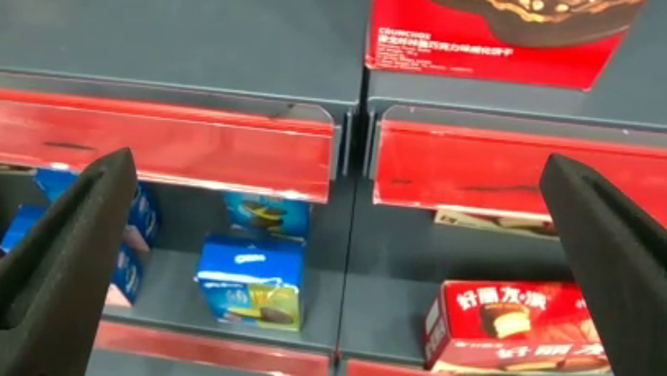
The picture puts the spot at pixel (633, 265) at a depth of 9.3 centimetres.
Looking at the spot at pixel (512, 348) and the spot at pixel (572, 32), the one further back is the spot at pixel (512, 348).
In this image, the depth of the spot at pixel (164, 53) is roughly 23.8 centimetres.
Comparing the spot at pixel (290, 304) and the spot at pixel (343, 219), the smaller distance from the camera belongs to the spot at pixel (290, 304).
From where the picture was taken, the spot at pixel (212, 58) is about 23.7 centimetres away.
